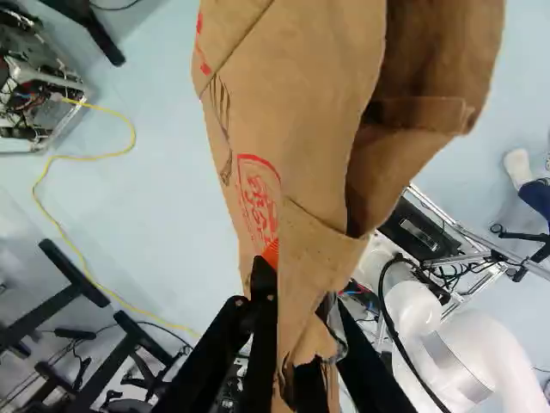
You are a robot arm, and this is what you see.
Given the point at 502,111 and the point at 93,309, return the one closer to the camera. the point at 502,111
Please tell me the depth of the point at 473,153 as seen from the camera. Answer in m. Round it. 1.1 m
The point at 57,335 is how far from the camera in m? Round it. 1.5 m
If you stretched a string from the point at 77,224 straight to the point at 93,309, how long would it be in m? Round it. 0.7 m
